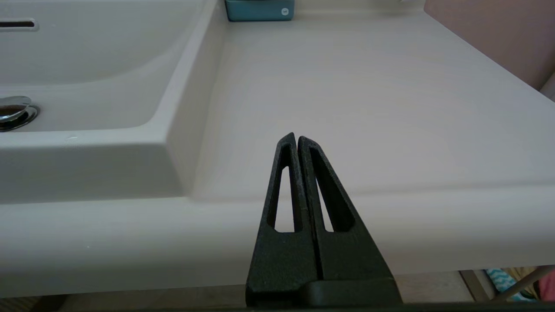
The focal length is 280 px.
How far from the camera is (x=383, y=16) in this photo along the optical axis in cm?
47.9

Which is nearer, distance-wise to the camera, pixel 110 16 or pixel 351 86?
pixel 351 86

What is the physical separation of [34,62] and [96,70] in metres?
0.097

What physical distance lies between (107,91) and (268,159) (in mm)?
327

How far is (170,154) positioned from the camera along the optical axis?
179mm

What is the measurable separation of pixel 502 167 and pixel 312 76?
0.693 feet

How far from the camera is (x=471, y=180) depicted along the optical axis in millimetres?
222

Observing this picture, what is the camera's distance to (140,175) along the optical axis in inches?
7.33

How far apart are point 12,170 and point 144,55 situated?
30.6 cm

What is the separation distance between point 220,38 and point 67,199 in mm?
281

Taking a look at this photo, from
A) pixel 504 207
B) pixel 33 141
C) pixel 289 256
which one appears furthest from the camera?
pixel 504 207

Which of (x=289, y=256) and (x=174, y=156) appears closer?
(x=289, y=256)

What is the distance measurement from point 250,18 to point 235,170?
34.0 centimetres

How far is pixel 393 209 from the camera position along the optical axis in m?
0.194

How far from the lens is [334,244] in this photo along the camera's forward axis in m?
0.076

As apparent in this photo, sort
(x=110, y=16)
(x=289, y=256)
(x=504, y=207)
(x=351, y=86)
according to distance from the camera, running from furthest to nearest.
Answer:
(x=110, y=16) > (x=351, y=86) > (x=504, y=207) > (x=289, y=256)

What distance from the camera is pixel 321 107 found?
0.293m

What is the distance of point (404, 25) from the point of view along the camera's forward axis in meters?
0.451

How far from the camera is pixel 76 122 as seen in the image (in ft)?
1.192

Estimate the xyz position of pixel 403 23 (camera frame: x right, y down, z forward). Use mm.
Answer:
(208, -222, 457)

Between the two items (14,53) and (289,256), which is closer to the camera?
(289,256)

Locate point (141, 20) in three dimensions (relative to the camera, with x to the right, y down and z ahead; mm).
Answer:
(-205, -204, 411)

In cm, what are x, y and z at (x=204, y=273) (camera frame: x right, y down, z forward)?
(-5.3, 8.2, 19.6)
